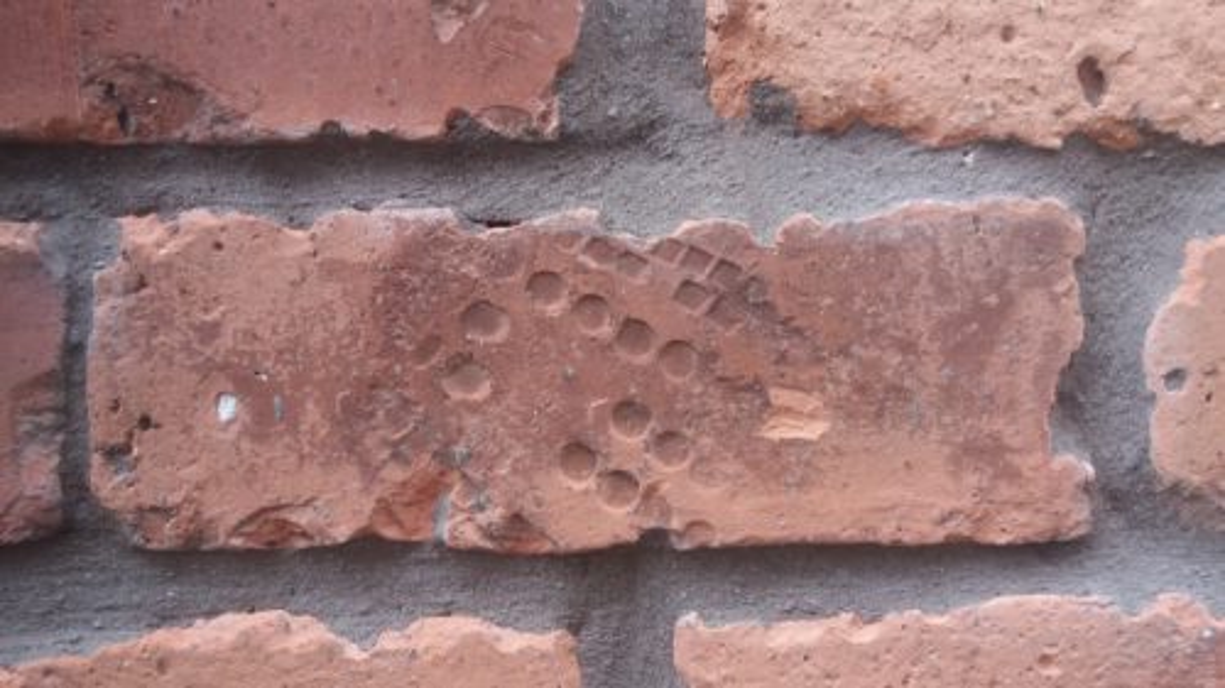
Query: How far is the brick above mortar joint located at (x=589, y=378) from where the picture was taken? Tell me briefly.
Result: Approximately 17.8 inches.
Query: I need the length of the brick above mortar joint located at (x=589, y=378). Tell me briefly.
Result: 8.1 inches end to end.
